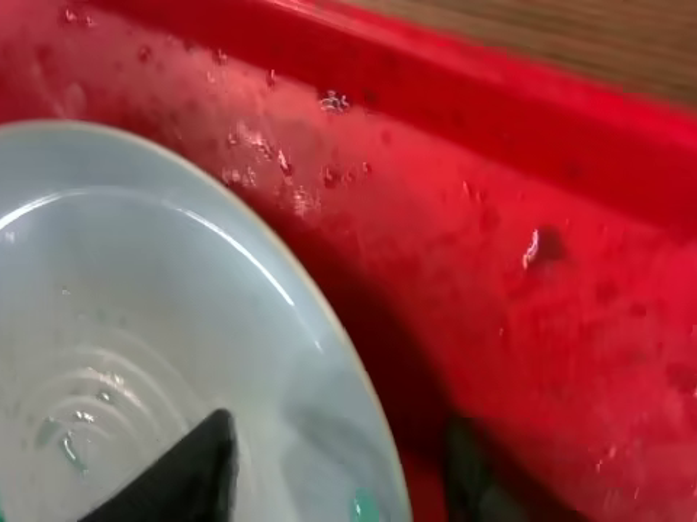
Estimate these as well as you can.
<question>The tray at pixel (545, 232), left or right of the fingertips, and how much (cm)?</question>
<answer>right 4.1 cm</answer>
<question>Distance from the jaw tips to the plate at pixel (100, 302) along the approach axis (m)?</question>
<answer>0.035 m</answer>
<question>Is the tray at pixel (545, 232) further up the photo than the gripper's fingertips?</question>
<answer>yes</answer>
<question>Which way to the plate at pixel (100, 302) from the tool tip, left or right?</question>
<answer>left</answer>
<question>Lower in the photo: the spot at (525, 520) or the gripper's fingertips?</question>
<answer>the spot at (525, 520)</answer>
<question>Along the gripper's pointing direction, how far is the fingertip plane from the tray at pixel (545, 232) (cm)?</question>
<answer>1.6 cm</answer>
